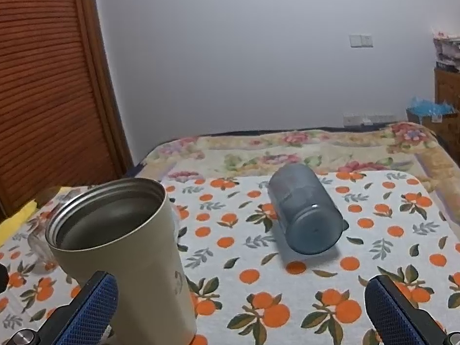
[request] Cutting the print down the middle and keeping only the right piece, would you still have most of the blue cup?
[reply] yes
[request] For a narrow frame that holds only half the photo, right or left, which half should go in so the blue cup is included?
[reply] right
